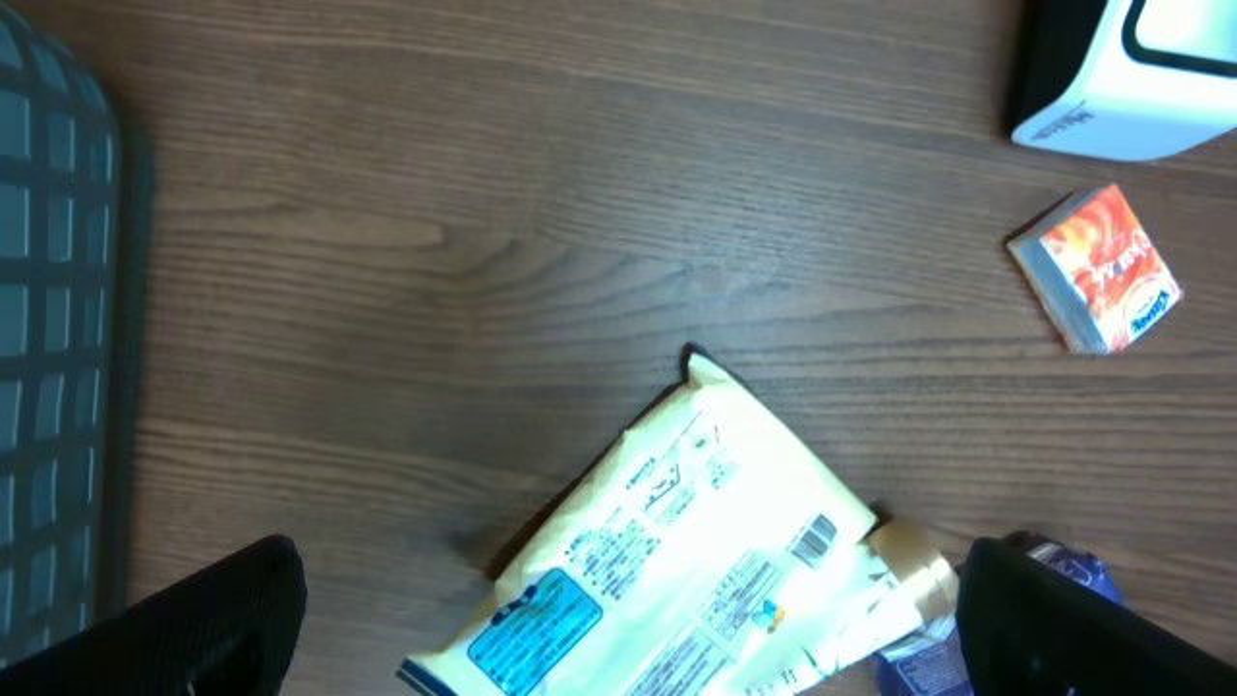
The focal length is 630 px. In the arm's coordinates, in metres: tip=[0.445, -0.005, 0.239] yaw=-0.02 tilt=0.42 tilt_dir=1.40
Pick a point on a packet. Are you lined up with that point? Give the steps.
Packet: at (698, 582)
Going straight down, the gripper lands at: (588, 392)
Error right in the image ≈ 0.054 m
Error up in the image ≈ -0.089 m
Image right, in the arm's axes = (cos(yaw), sin(yaw)) = (cos(-0.02), sin(-0.02)) = (1.000, -0.020)
Image up, in the arm's axes = (-sin(yaw), cos(yaw)) = (0.020, 1.000)
Move = error right × image right + error up × image up = 0.054 × (1.000, -0.020) + (-0.089) × (0.020, 1.000) = (0.052, -0.090) m
New position = tip + move = (0.445, -0.005) + (0.052, -0.090) = (0.497, -0.095) m
Distance to move = √(0.052² + (-0.090)²) = 0.104 m
Lined up (within 0.02 m)? 0.104 ≥ 0.02, so no
